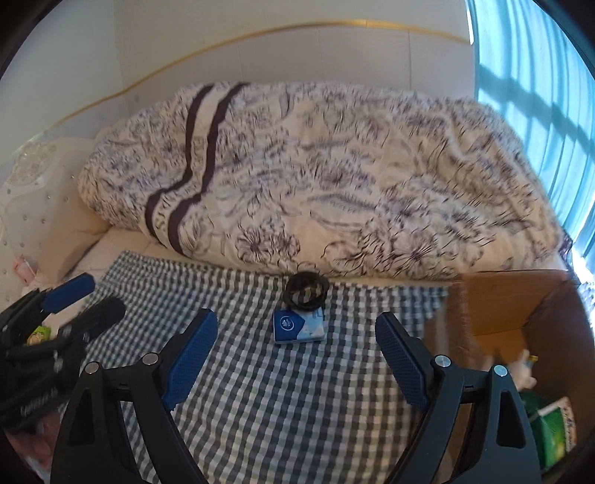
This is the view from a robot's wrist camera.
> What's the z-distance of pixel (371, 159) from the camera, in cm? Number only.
47.0
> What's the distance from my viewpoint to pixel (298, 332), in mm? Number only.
318
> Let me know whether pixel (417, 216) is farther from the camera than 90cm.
Nope
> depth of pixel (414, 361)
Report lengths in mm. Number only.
72
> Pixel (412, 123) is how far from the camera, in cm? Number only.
44.5
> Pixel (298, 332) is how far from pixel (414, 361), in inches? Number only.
10.3
